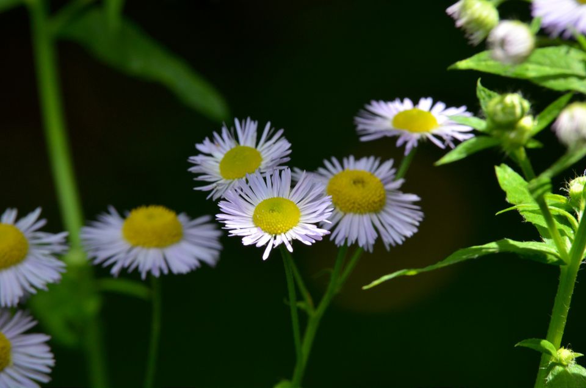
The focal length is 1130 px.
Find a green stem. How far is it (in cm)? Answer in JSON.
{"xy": [292, 300], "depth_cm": 14.1}
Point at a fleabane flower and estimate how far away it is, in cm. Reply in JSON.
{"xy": [152, 241], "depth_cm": 17.5}
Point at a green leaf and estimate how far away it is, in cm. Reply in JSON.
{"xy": [481, 251], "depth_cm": 13.8}
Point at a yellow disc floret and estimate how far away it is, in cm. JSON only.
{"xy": [152, 227], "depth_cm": 17.5}
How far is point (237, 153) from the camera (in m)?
0.155
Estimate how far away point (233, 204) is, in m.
0.141
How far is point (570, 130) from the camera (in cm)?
12.2
